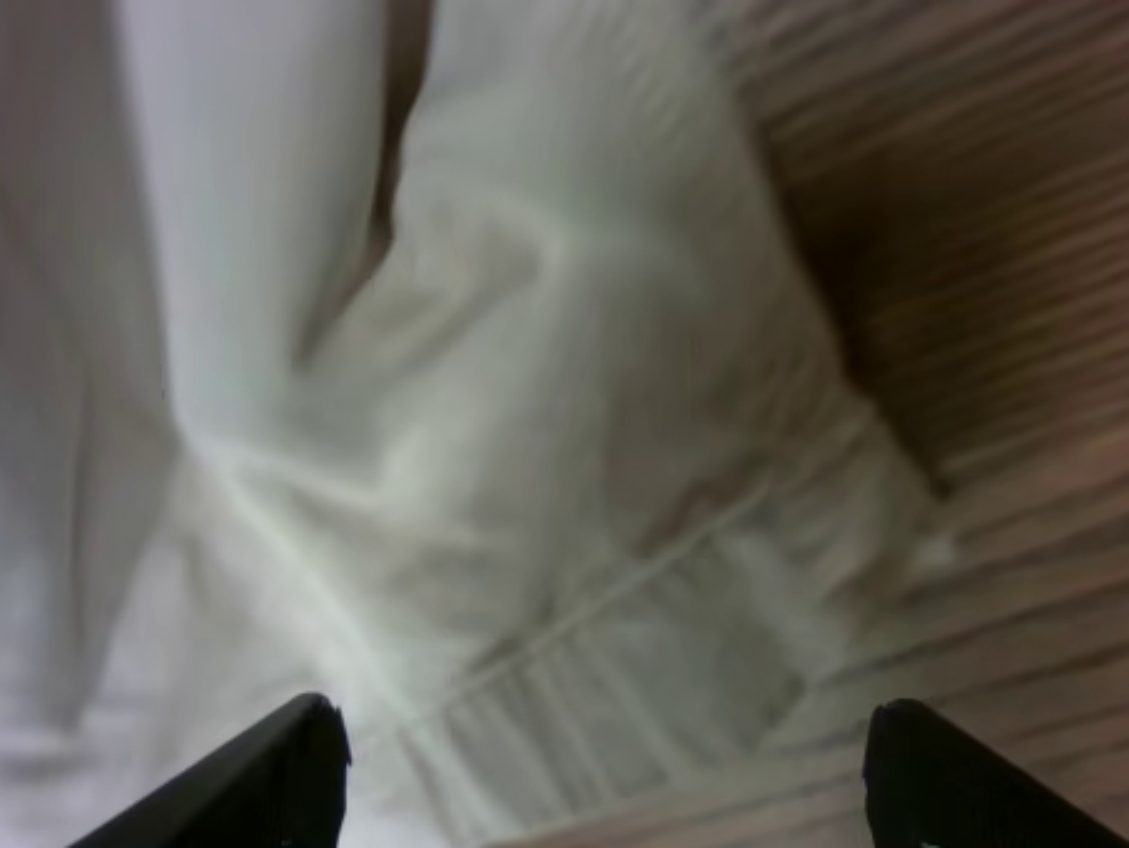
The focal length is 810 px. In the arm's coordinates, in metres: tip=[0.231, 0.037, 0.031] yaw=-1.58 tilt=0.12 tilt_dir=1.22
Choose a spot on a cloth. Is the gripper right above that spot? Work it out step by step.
Cloth: at (452, 470)
Spot straight below the gripper: (631, 561)
Error right in the picture ≈ -0.029 m
Error up in the picture ≈ 0.016 m
Picture right, in the arm's axes = (cos(yaw), sin(yaw)) = (cos(-1.58), sin(-1.58)) = (-0.009, -1.000)
Picture up, in the arm's axes = (-sin(yaw), cos(yaw)) = (1.000, -0.009)
Move = error right × picture right + error up × picture up = -0.029 × (-0.009, -1.000) + 0.016 × (1.000, -0.009) = (0.016, 0.029) m
New position = tip + move = (0.231, 0.037) + (0.016, 0.029) = (0.247, 0.066) m
Distance to move = √(0.016² + 0.029²) = 0.033 m
Lined up (within 0.02 m)? 0.033 ≥ 0.02, so no
